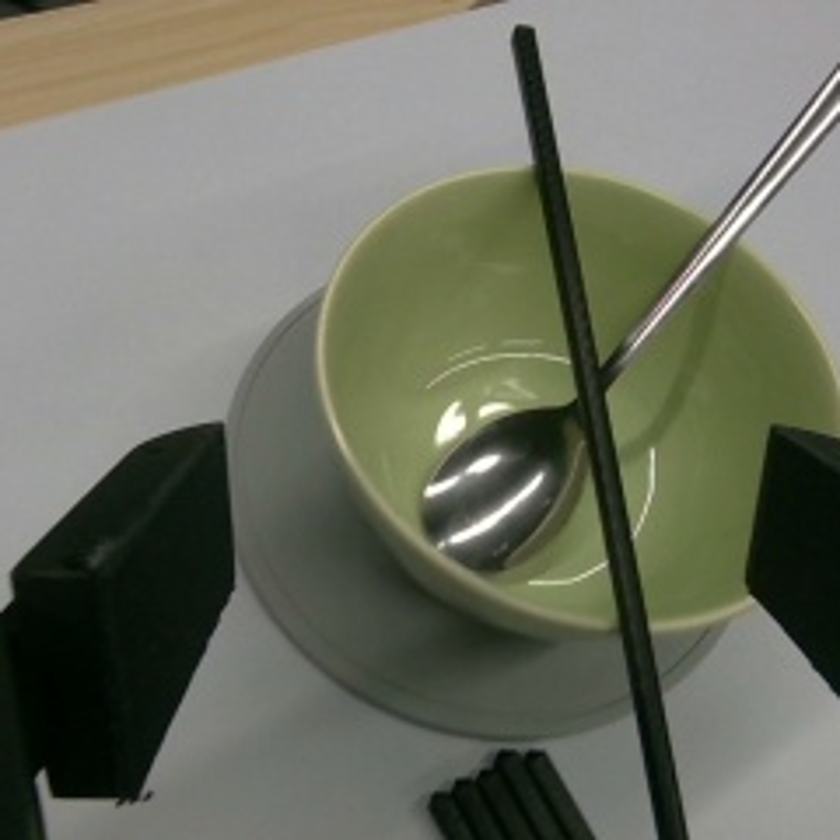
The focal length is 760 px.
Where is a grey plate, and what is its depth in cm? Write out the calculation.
Position in the image: (474, 680)
Edge pixels: (238, 391), (539, 738)
Size in pixels = sqrt((539 - 238)^2 + (738 - 391)^2) = 459 px
Actual size: about 12.8 cm
Distance = focal length * actual size / size in pixels = 760 * 12.8 / 459 = 21.2 cm
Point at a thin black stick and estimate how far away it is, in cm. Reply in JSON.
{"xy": [659, 778], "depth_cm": 12.6}
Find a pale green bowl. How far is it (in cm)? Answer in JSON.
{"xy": [439, 320], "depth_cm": 21.6}
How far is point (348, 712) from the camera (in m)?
0.19
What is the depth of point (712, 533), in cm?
19.6
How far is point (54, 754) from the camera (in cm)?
6.9
